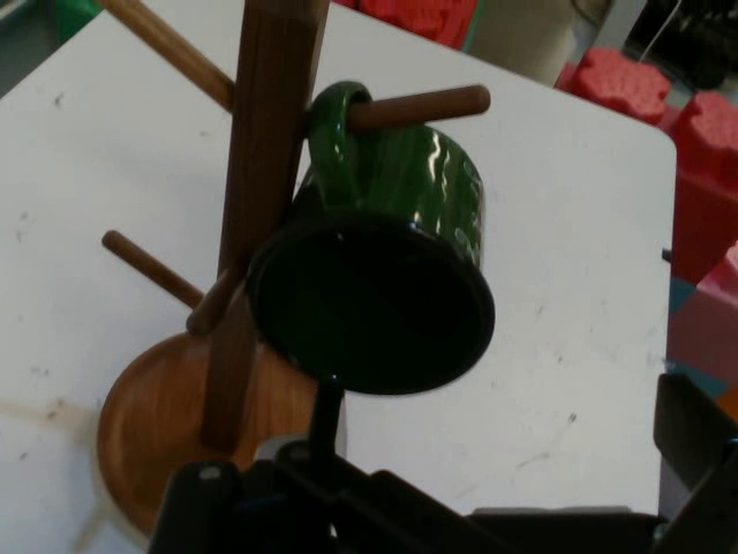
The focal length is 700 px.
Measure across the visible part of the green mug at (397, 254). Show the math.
Physical size ~ 7.6 cm
Endpoints: (290, 213), (488, 289)
Size in the image = sqrt((488 - 290)**2 + (289 - 213)**2) = 212 px
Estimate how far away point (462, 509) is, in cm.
46.1
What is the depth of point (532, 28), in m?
1.953
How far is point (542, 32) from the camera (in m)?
1.947
